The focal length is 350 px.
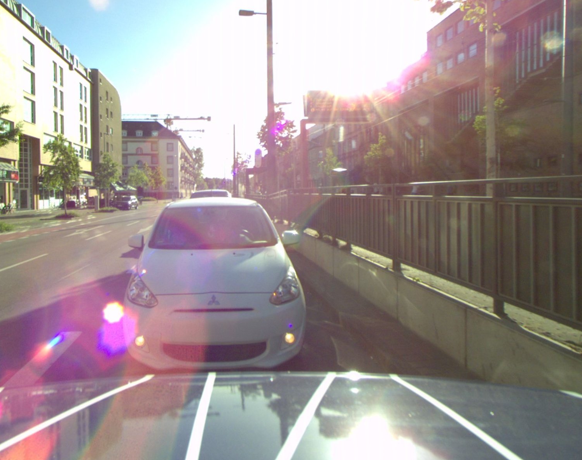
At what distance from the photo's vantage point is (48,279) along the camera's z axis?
6472mm

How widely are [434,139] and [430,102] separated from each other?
6202 mm

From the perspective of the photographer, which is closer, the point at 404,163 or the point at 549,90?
the point at 549,90

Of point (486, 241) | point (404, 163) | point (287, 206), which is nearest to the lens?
point (486, 241)

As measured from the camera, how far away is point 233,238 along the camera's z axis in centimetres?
458

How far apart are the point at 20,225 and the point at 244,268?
21.9 m

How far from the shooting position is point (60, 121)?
1333 inches

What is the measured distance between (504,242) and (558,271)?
396 millimetres

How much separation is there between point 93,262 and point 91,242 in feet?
13.9

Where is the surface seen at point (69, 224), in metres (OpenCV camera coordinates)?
(-13.74, -0.23, 19.56)

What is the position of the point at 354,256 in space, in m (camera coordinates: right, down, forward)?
(0.88, 0.38, 5.83)

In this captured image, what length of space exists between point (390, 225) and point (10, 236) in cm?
1654

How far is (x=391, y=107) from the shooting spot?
56688mm

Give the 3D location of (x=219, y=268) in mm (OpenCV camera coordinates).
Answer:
(-710, 363, 3332)

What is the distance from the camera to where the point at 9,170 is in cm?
2405

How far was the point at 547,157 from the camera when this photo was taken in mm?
33652

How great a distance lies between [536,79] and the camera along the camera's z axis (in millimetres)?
36621

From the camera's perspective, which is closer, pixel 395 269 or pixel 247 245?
pixel 395 269

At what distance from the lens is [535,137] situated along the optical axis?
34479 millimetres

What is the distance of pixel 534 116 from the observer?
34.4 m

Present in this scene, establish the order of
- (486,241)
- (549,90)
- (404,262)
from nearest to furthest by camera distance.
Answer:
(486,241) → (404,262) → (549,90)

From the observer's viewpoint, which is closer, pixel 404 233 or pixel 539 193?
pixel 404 233

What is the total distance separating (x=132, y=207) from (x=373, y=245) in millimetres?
38158
